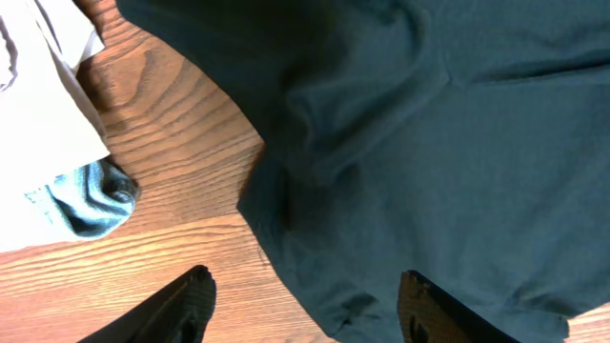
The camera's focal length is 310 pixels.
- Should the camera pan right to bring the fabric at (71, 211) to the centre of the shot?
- No.
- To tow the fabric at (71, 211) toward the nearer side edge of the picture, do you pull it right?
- No.
